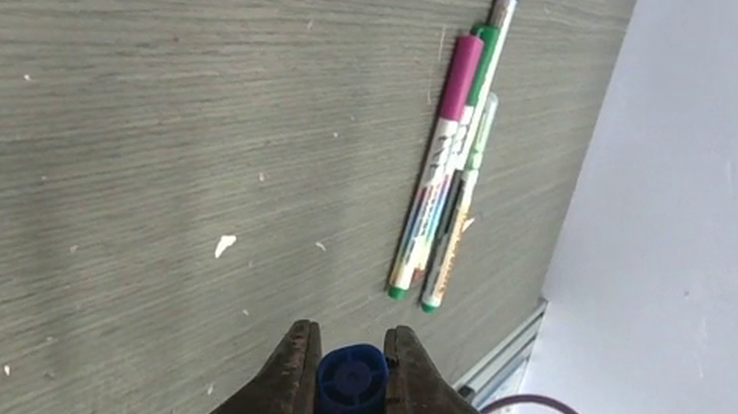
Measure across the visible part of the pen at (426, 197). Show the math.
True size ≈ 13.9 cm
Edge pixels: (399, 297), (472, 37)
Size in pixels = √((472 − 399)² + (297 − 37)²) = 270 px
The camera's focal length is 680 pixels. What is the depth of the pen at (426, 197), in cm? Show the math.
Depth = focal length × true size ÷ size in pixels = 680 × 13.9 ÷ 270 = 35.0 cm
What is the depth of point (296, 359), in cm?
10.9
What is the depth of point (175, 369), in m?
0.24
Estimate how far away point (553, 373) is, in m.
0.77
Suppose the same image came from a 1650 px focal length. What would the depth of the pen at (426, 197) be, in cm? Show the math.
Depth = focal length × true size ÷ size in pixels = 1650 × 13.9 ÷ 270 = 84.9 cm
